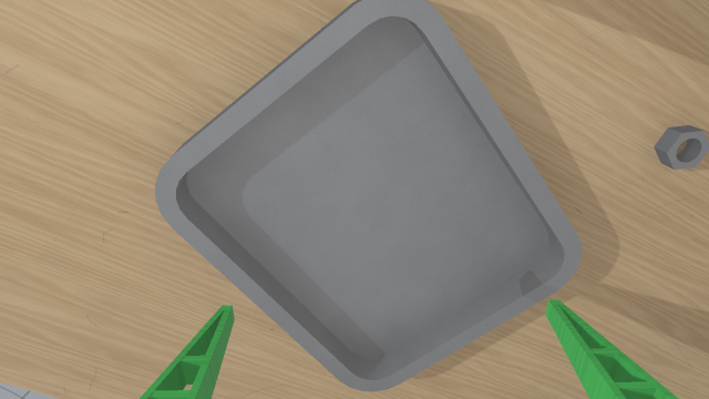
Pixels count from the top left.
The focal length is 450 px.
Prompt: How far is the nut @ (689, 151) from where the picture was taken, in centimeters? Roughly is fine. Answer in JSON.
Response: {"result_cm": 19}

Prompt: From the camera's point of view, is the spot at (567, 68) or the spot at (196, 285) farther away? Answer in JSON.
Response: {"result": "spot at (196, 285)"}

Prompt: Measure the straight-line distance from the spot at (156, 14) to the tray @ (372, 198). Give it in centimeters. Roughly is fine. Answer in JSON.
Response: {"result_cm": 11}

Prompt: Q: distance between the spot at (196, 285) and the nut @ (689, 151), in centimeters? Roughly is fine. Answer in JSON.
Response: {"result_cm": 22}

Prompt: What's the camera depth reading for the tray @ (372, 198), in centimeters? Roughly is fine. Answer in JSON.
Response: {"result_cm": 19}

Prompt: Estimate how far the spot at (567, 68) lies from the spot at (624, 198) in the physical scene. Give it in centimeters. Roughly is fine. Answer in JSON.
Response: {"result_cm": 7}

Prompt: Which one is farther, camera-wise: the spot at (156, 14) or the spot at (561, 197)? Answer in JSON.
Response: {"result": "spot at (561, 197)"}

Prompt: What distance separates the spot at (329, 318) from the spot at (561, 197), in centimeters? Roughly is fine. Answer in JSON.
Response: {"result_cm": 12}

